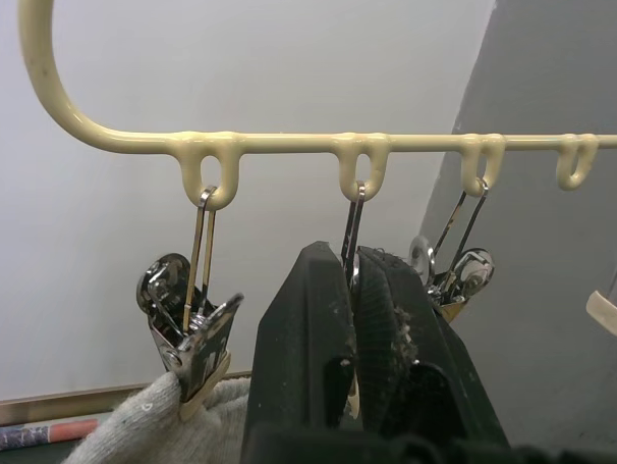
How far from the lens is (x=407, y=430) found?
0.065m

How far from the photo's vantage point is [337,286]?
0.075 metres

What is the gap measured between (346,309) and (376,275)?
0.015 metres

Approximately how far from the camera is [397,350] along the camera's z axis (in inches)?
2.56

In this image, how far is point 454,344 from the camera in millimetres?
67

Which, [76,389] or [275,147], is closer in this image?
[275,147]

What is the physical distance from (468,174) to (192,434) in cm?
13.0

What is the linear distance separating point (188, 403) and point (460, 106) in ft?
3.173

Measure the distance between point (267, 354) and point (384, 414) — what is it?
22 mm

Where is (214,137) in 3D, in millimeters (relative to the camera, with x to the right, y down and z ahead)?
(-26, -26, 109)

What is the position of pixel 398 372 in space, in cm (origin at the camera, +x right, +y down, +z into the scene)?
(1.4, 2.2, 6.3)

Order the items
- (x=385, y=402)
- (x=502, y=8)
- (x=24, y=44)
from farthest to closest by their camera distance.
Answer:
1. (x=502, y=8)
2. (x=24, y=44)
3. (x=385, y=402)

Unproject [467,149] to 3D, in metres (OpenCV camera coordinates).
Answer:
(0.056, -0.029, 0.140)

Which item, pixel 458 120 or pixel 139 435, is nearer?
pixel 139 435

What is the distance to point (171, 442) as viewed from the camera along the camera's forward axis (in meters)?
0.120

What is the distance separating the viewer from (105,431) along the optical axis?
0.117 m

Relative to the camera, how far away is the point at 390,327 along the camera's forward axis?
0.224 ft

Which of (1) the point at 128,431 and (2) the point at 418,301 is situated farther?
(1) the point at 128,431

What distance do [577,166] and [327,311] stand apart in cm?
15.1

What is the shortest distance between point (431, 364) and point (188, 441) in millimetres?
97

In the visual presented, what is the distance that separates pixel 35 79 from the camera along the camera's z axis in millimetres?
96

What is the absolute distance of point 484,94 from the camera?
85.2 cm

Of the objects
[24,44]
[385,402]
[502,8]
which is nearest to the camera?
[385,402]
